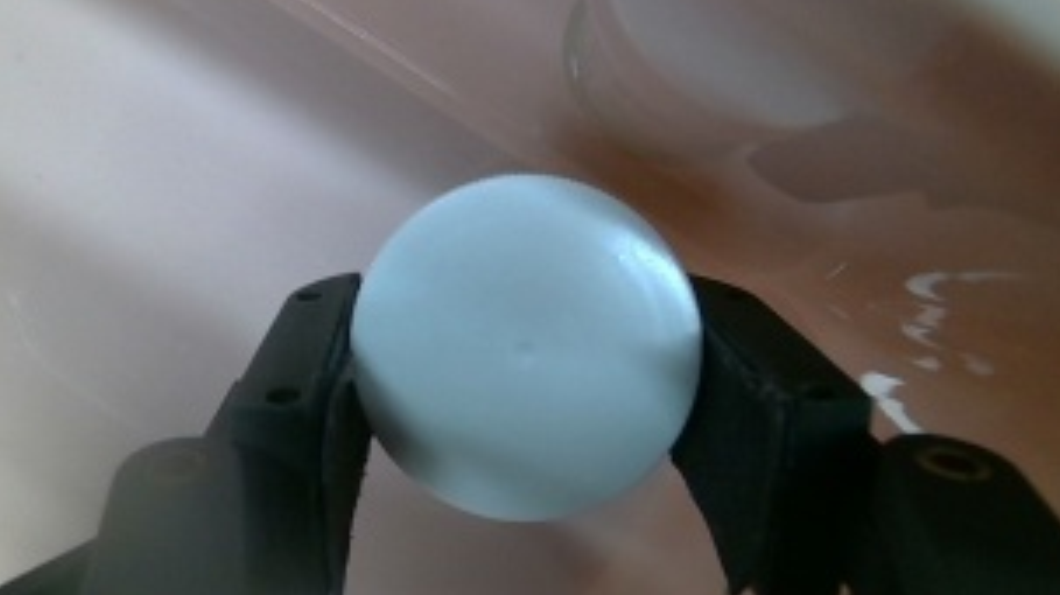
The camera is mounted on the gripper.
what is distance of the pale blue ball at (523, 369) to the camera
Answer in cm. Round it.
Its depth is about 9cm.
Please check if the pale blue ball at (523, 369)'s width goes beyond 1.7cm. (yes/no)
Yes
